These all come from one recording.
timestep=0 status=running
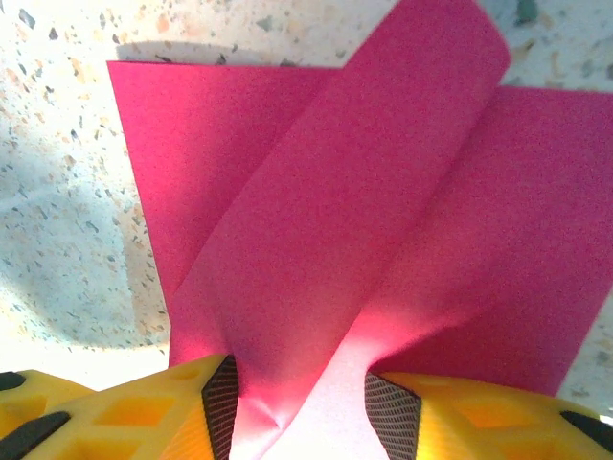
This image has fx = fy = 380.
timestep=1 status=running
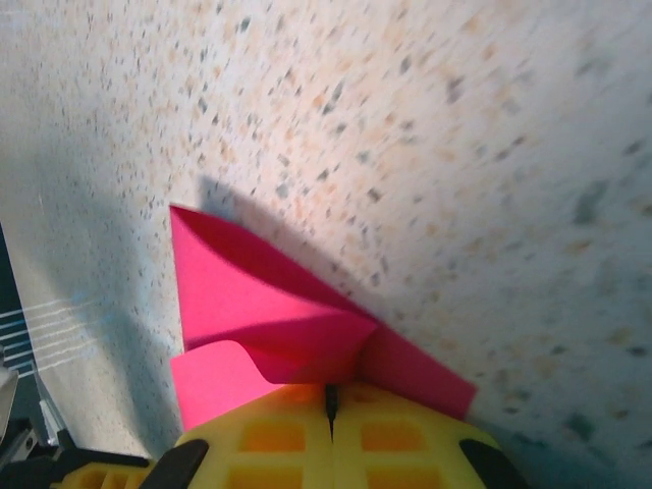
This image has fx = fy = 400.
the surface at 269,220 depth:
10 centimeters
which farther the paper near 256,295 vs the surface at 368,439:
the paper near 256,295
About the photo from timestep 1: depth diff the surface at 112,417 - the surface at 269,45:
20 centimeters
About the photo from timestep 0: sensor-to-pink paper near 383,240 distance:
6 centimeters
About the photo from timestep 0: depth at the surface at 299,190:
7 centimeters
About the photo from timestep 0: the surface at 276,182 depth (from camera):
7 centimeters
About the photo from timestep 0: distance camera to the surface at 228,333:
9 centimeters
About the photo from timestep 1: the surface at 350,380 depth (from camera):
9 centimeters
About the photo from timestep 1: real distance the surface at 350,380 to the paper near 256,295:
3 centimeters
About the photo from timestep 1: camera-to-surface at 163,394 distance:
19 centimeters
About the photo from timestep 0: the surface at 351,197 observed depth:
6 centimeters
